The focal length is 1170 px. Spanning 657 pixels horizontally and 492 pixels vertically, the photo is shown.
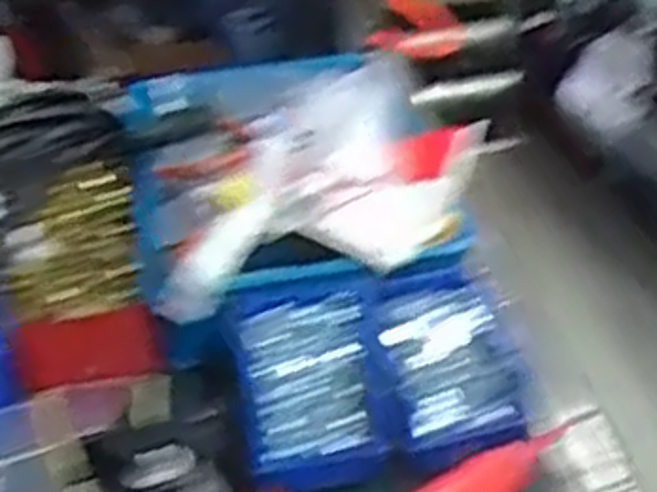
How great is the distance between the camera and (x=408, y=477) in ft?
2.959

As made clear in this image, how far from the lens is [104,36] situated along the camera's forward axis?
2.525 metres

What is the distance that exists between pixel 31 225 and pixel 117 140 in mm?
174

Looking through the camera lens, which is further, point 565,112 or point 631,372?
point 631,372

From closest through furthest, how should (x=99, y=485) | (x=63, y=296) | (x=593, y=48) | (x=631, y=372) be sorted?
(x=99, y=485)
(x=63, y=296)
(x=593, y=48)
(x=631, y=372)

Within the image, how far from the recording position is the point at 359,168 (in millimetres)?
1132

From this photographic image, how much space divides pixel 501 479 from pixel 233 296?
0.278 m

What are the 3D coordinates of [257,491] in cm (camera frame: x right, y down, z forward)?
(-5.1, 18.1, 90.4)

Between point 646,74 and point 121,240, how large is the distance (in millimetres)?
525

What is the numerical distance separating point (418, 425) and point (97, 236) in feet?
1.206

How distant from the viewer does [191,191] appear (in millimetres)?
1126

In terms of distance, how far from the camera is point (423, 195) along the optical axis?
110.4 cm

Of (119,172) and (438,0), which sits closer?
(119,172)

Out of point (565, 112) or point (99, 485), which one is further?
point (565, 112)

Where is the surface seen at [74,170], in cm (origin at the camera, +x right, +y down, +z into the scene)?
(-24.4, -7.5, 116.8)

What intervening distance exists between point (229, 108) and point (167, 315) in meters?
0.341

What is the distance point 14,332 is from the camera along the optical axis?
991 millimetres

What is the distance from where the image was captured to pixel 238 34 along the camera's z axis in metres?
1.702

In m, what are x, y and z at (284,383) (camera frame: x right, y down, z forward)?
(-0.033, 0.108, 0.952)

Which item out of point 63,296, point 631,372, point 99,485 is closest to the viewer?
point 99,485

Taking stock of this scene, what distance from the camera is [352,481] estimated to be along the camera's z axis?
0.907m

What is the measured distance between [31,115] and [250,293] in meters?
0.393

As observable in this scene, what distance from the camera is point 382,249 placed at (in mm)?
1044
